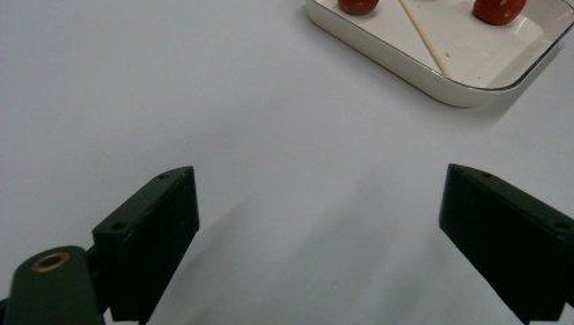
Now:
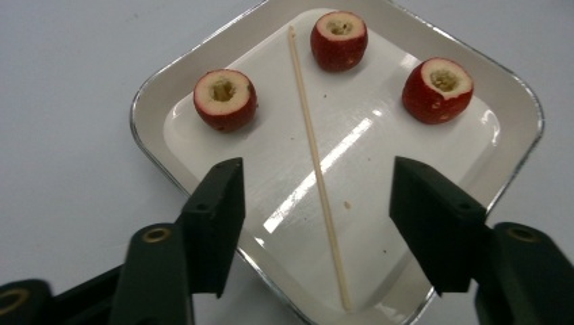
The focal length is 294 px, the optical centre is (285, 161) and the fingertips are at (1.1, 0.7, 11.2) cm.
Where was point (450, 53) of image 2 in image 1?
out of view
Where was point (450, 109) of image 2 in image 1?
[512, 5]
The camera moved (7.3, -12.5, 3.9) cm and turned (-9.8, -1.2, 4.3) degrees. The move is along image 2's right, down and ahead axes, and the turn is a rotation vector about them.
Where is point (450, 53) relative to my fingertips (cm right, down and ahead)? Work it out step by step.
Same point in image 1: out of view, so can't triangulate
Depth ≈ 15.4 cm
Right of the camera = (x − centre x) × depth / focal length = (450 − 285) × 15.4 / 294 = 8.6 cm
Down from the camera = (y − centre y) × depth / focal length = (53 − 161) × 15.4 / 294 = -5.7 cm
Offset = (right, down, depth) − fingertips = (8.6, -5.7, 15.4) − (1.1, 0.7, 11.2) = (7.5, -6.4, 4.2) cm
If I closed now, would that point be between the fingertips? no
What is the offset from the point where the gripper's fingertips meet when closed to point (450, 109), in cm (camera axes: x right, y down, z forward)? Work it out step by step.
Same point in image 1: (512, 5)
Lens distortion: small
Corrected for the turn = (512, 5) rotated by (9.8, 1.2, -4.3) degrees = (535, -91)
Shift in y = -91 − 109 = -200 px
Pixels from centre = -91 − 161 = -252 px
Depth = (focal length × move down − pixels from centre × move ahead) / shift = (294 × (-12.5) − (-252) × 3.9) / (-200) = (-3675 − (-982.8)) / (-200) = -2692.2 / (-200) = 13.5 cm
Right of the camera = (x − centre x) × depth / focal length = (450 − 285) × 13.5 / 294 = 7.6 cm
Down from the camera = (y − centre y) × depth / focal length = (109 − 161) × 13.5 / 294 = -2.4 cm
Offset = (right, down, depth) − fingertips = (7.6, -2.4, 13.5) − (1.1, 0.7, 11.2) = (6.5, -3.1, 2.3) cm
If I closed now, would that point be between the fingertips? no
